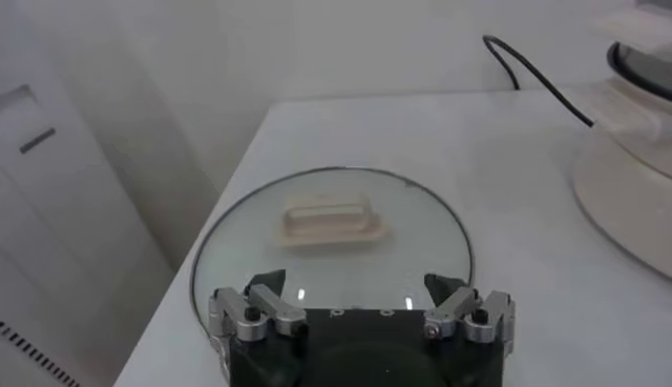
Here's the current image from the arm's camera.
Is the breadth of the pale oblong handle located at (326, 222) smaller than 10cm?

yes

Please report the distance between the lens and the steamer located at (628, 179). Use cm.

30.3cm or so.

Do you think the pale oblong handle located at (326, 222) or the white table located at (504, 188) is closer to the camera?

Should be the pale oblong handle.

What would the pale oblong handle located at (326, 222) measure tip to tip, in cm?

My estimate is 9.6cm.

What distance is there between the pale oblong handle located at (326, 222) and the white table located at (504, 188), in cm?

About 23.2cm apart.

